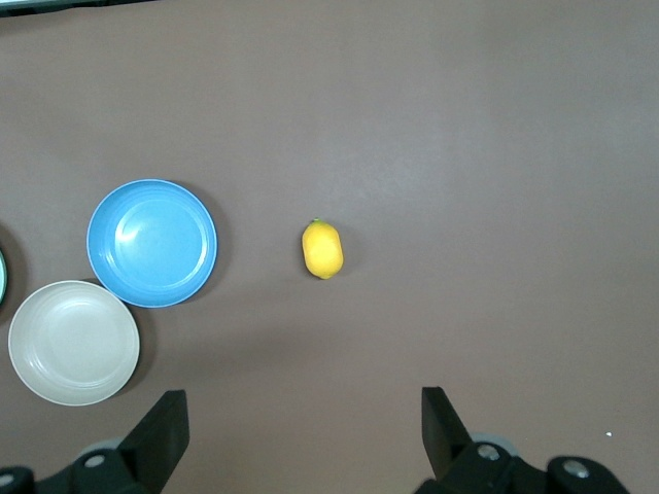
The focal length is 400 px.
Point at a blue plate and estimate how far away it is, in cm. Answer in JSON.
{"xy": [151, 237], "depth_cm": 62.3}
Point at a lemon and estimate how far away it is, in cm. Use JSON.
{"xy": [321, 242], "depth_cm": 58.5}
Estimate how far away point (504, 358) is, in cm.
66.0
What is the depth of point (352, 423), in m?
0.659
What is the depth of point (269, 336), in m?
0.647
